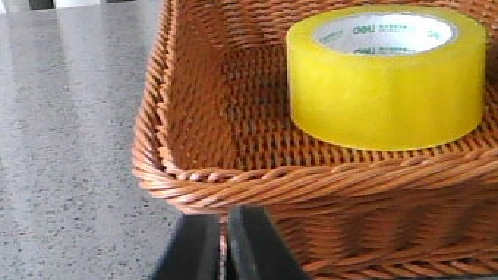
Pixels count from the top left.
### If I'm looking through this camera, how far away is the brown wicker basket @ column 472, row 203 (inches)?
That's 10.4 in.

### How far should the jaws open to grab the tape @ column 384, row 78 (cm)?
Just about 10.5 cm.

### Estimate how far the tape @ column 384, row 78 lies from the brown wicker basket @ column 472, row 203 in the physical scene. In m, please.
Around 0.110 m, point to point.

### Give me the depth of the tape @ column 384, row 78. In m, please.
0.364 m from the camera.

